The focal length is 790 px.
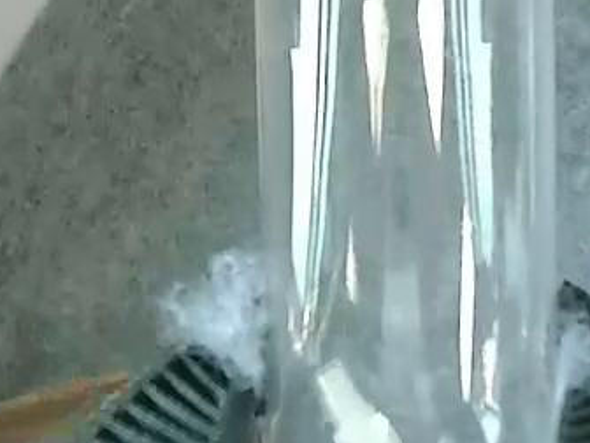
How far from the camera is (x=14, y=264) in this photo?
36.6cm

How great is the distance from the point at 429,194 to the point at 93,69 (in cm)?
27.0

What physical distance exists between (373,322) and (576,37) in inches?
7.52

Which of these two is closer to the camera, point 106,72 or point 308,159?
point 308,159

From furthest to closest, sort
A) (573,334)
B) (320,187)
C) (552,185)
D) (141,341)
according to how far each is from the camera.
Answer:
(141,341) > (552,185) > (320,187) > (573,334)

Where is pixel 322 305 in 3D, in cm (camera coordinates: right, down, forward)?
(0.4, 1.3, 12.2)

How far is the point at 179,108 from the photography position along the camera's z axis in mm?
337

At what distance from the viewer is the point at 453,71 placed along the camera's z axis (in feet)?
0.39

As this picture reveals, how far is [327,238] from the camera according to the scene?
12.4cm

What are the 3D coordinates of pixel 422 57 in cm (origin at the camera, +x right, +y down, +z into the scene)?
(1.9, -2.5, 11.9)

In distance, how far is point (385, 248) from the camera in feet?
0.40

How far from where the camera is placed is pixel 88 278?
1.143 feet

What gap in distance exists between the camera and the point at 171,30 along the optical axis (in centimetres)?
34.2

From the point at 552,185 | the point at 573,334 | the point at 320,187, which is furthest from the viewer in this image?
the point at 552,185

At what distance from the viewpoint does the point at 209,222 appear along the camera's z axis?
0.33 metres

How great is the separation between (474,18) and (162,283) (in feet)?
0.78

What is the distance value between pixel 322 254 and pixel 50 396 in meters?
0.21

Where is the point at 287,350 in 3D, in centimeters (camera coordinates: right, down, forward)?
(-0.1, 1.9, 12.0)

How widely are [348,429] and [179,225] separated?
0.22m

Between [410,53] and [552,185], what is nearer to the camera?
[410,53]

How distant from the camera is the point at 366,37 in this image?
121 mm

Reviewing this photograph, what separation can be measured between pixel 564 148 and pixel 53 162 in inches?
8.74
